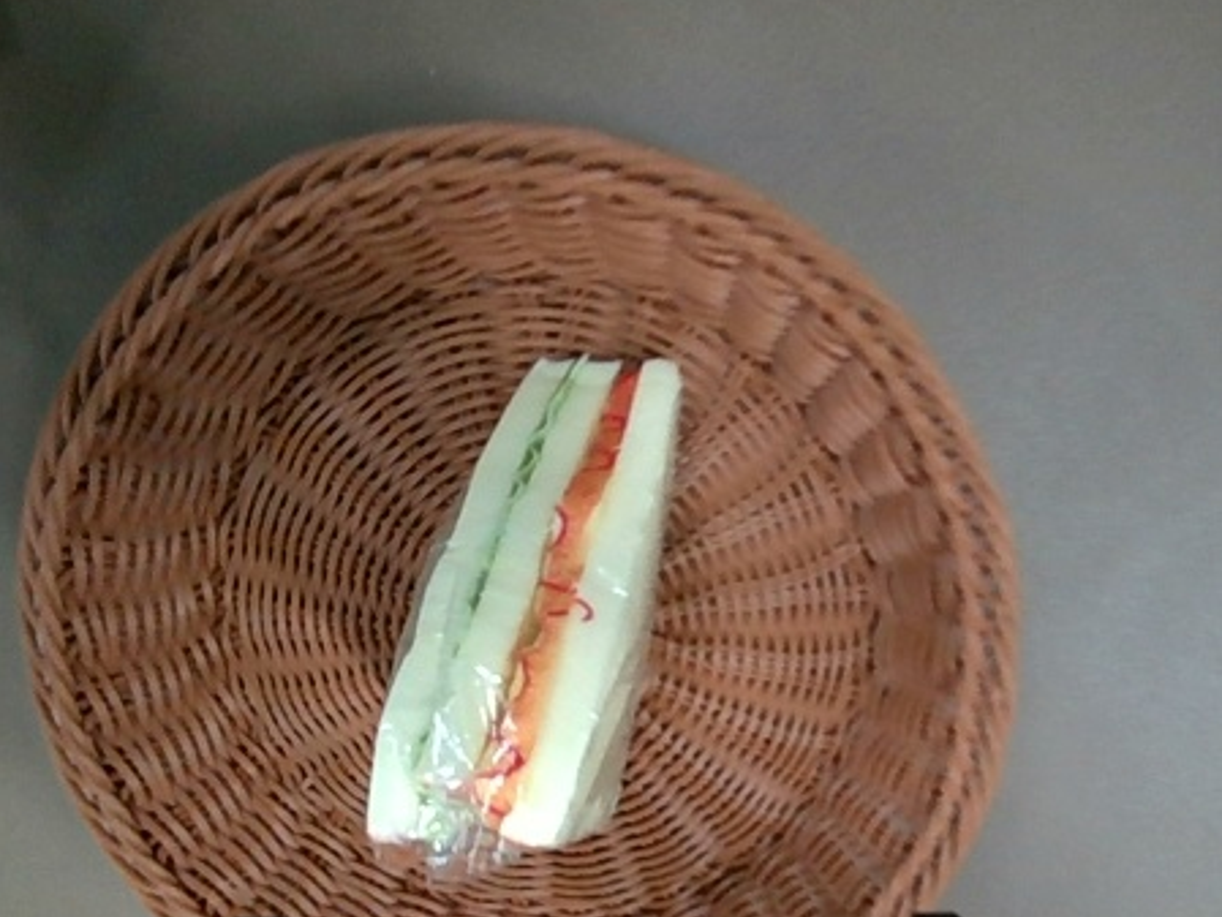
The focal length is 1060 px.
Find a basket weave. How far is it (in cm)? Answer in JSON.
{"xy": [268, 431], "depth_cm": 33.6}
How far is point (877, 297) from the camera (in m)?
0.279
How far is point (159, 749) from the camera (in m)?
0.345
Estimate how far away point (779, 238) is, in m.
0.278
